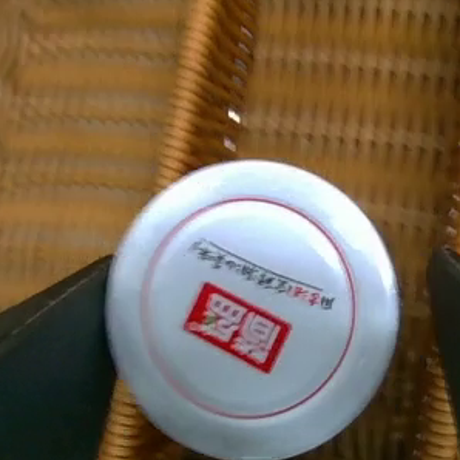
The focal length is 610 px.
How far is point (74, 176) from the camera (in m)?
0.232
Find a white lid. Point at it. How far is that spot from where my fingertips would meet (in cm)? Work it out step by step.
Where the fingertips would meet: at (278, 266), depth ≈ 14.9 cm
White lid: at (253, 297), depth ≈ 11.6 cm
Ahead = object depth - fingertip depth = 11.6 - 14.9 = -3.3 cm
Right of the fingertips ≈ -0.4 cm
Down from the fingertips ≈ 0.2 cm
Total distance = √(ahead² + right² + down²) = √((-3.3)² + (-0.4)² + 0.2²) = 3.3 cm
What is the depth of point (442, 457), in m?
0.156
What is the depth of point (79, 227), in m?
0.229
